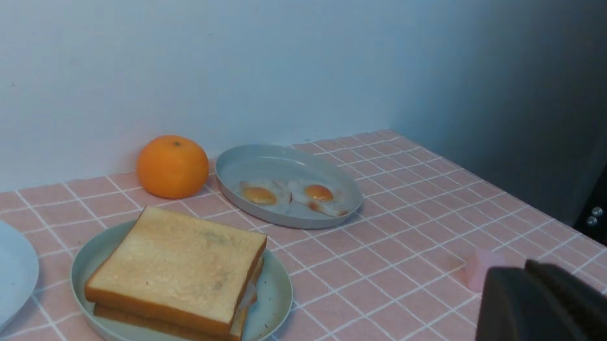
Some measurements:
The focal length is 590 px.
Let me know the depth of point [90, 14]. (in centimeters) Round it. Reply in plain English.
Relative to the camera, point [90, 14] sits at a depth of 58 cm.
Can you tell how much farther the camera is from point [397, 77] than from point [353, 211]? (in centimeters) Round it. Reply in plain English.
The depth of point [397, 77] exceeds that of point [353, 211] by 24 cm.
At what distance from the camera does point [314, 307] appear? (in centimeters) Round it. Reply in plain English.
Relative to the camera, point [314, 307] sits at a depth of 57 cm.
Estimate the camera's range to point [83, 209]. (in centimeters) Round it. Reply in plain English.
Point [83, 209] lies at roughly 62 cm from the camera.
